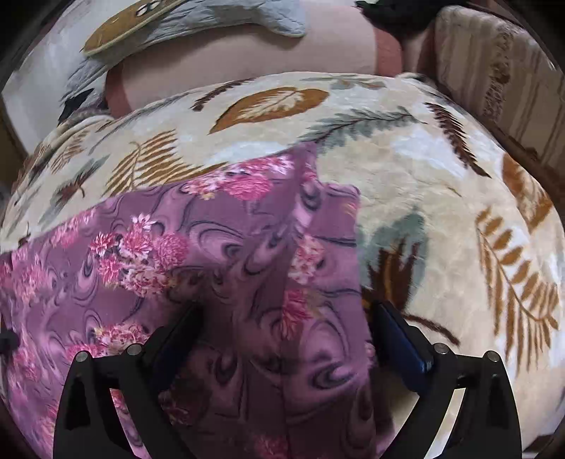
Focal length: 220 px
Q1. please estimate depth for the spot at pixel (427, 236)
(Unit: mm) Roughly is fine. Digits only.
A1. 134

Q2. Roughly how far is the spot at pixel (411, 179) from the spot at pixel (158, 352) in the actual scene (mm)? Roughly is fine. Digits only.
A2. 215

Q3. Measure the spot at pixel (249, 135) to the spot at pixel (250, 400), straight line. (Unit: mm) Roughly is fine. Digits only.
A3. 232

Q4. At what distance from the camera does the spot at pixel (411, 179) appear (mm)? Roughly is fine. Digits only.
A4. 166

